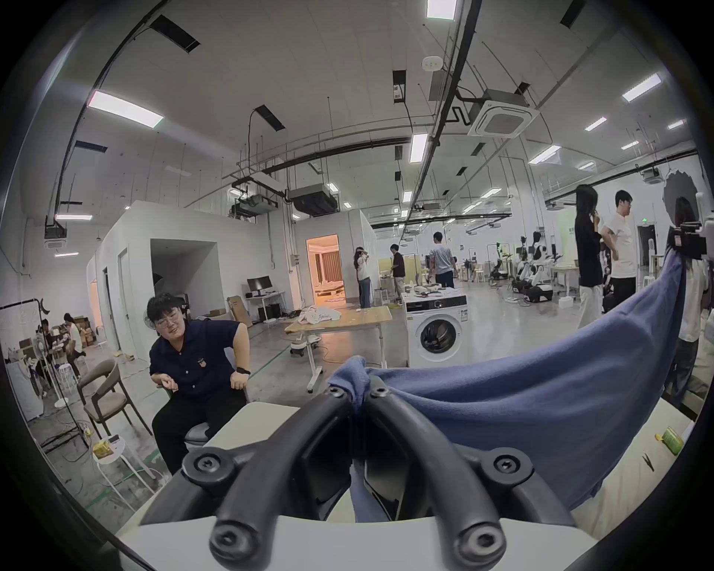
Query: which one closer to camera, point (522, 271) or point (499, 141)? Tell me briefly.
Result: Looks like point (522, 271).
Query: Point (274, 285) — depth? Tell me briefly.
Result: 6.45 metres.
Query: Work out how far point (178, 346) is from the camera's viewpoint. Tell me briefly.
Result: 0.91 metres from the camera.
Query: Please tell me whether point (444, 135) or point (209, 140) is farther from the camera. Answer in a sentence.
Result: Point (444, 135) is farther.
